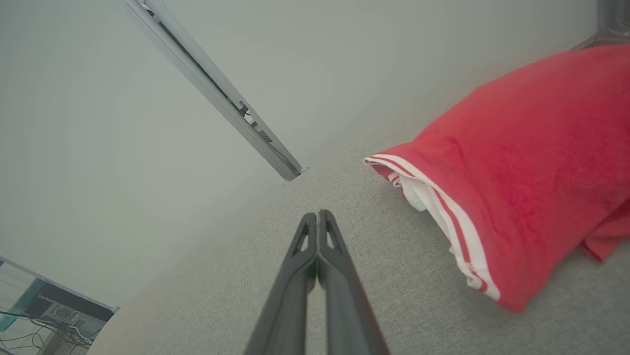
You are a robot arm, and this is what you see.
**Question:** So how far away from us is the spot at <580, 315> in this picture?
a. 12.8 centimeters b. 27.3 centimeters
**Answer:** a.

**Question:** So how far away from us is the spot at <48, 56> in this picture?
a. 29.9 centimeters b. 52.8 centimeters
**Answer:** b.

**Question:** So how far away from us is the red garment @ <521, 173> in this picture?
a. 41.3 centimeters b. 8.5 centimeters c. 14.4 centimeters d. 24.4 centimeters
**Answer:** c.

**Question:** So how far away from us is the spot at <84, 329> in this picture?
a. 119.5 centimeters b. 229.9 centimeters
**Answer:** a.

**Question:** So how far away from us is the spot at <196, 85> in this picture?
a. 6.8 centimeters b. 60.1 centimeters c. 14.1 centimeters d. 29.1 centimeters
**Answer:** b.

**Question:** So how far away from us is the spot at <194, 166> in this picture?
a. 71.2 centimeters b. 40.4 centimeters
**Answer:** a.

